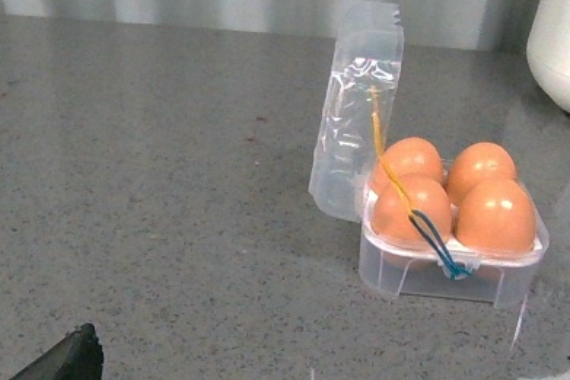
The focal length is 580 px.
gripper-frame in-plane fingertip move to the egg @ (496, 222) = right: 99 millimetres, down: 78 millimetres
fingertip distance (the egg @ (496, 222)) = 219 millimetres
